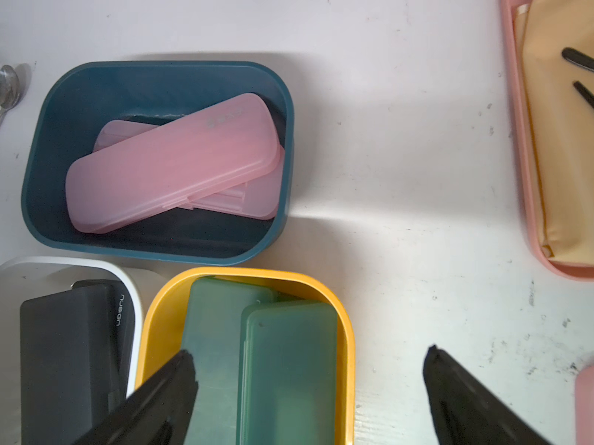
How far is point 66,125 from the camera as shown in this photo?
0.260 m

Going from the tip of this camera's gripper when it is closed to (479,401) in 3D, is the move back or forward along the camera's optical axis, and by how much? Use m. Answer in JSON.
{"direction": "back", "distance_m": 0.030}

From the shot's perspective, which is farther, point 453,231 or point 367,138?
point 367,138

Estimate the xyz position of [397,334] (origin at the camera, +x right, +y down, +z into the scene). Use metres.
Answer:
(0.094, 0.098, 0.230)

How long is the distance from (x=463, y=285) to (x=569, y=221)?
100 mm

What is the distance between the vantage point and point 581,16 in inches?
8.79

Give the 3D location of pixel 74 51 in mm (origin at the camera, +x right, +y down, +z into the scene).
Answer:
(-287, -206, 335)

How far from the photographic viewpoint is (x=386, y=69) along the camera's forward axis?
0.264m

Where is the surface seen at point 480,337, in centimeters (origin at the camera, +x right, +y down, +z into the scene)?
(16.6, 9.7, 21.9)

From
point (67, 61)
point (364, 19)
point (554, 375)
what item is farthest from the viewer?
point (67, 61)

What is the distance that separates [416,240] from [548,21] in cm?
23.5

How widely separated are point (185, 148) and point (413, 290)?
25.3 cm

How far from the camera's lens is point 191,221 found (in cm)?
27.5

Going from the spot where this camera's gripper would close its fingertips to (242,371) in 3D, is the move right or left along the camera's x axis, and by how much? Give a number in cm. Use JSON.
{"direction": "left", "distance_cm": 4.0}

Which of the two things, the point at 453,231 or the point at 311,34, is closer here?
the point at 453,231

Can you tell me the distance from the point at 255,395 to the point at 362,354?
0.113m

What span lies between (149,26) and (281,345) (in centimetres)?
38.6

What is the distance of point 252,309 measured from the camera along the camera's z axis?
0.572 feet

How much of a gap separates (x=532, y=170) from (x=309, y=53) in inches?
9.85

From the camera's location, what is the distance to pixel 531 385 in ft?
0.682

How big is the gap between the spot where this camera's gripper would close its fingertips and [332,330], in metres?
0.086

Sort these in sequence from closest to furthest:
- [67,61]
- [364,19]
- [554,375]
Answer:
[554,375]
[364,19]
[67,61]

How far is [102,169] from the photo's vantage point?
25.8 cm

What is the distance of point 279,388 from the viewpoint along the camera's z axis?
0.166 metres

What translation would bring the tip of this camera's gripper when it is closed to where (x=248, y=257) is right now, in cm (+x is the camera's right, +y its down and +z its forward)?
(-4.2, -2.5, 9.8)

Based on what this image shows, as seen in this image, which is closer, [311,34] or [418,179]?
[418,179]

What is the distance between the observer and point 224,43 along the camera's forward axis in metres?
0.301
